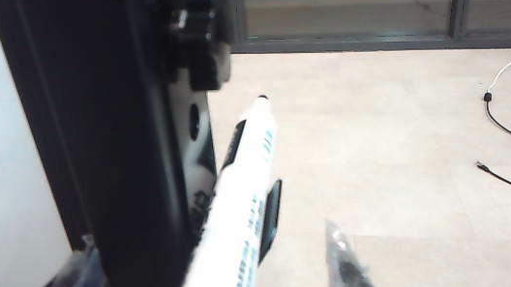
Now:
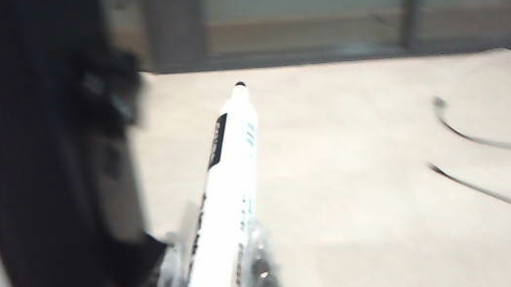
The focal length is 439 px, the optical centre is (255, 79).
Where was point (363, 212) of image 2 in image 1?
[400, 204]
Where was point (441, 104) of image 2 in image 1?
[490, 99]
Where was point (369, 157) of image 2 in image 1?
[409, 149]
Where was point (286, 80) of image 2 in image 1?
[326, 66]
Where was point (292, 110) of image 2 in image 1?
[330, 97]
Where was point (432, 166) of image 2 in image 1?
[477, 164]
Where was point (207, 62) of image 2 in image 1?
[246, 44]
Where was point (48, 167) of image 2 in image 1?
[128, 118]
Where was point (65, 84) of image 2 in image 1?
[152, 18]
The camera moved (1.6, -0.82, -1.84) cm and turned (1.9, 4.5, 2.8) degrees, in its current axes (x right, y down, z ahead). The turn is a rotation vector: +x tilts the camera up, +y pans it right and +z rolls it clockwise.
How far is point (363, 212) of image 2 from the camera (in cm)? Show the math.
Same point in image 1: (400, 204)
Lens distortion: small
Corrected for the turn = (400, 204) rotated by (-1.9, -4.5, -2.8) degrees = (370, 210)
Disparity in x = 370 - 363 = 7 px, too small to triangulate
Depth ≈ 130.7 cm
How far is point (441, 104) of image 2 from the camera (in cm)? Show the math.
Same point in image 1: (490, 99)
Lens distortion: small
Corrected for the turn = (490, 99) rotated by (-1.9, -4.5, -2.8) degrees = (449, 102)
Disparity in x = 449 - 441 = 8 px, too small to triangulate
Depth ≈ 185.4 cm
